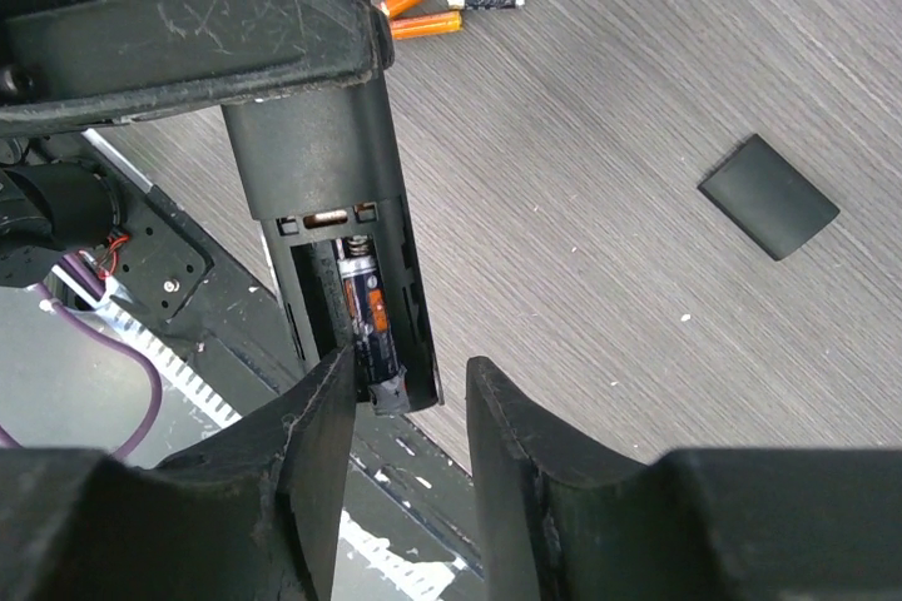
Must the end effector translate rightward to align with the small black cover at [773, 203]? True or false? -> True.
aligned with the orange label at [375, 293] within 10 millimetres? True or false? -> False.
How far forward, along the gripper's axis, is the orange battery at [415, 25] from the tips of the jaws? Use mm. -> 235 millimetres.
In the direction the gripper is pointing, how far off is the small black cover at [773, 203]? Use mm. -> 147 millimetres.
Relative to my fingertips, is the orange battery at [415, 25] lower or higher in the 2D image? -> Higher.
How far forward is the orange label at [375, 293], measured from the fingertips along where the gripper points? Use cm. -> 0.9 centimetres.
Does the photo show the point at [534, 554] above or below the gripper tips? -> Below.
